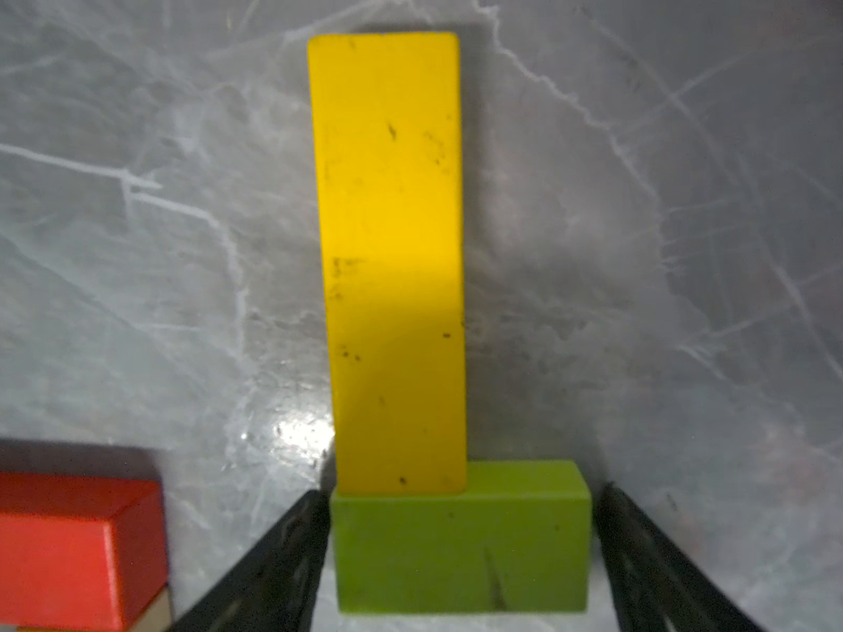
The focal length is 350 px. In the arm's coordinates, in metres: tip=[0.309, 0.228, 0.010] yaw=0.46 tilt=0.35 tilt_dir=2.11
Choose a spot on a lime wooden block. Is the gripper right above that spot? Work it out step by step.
Lime wooden block: pixel (462, 547)
Where the gripper would land: (449, 512)
Error right in the image ≈ 0.004 m
Error up in the image ≈ 0.000 m
Image right, in the arm's axes = (cos(yaw), sin(yaw)) = (cos(0.46), sin(0.46)) = (0.896, 0.444)
Image up, in the arm's axes = (-sin(yaw), cos(yaw)) = (-0.444, 0.896)
Move = error right × image right + error up × image up = 0.004 × (0.896, 0.444) + 0.000 × (-0.444, 0.896) = (0.004, 0.002) m
Goal = tip + move = (0.309, 0.228) + (0.004, 0.002) = (0.313, 0.230) m
Length of the move = √(0.004² + 0.002²) = 0.004 m
Lined up (within 0.02 m)? 0.004 < 0.02, so yes
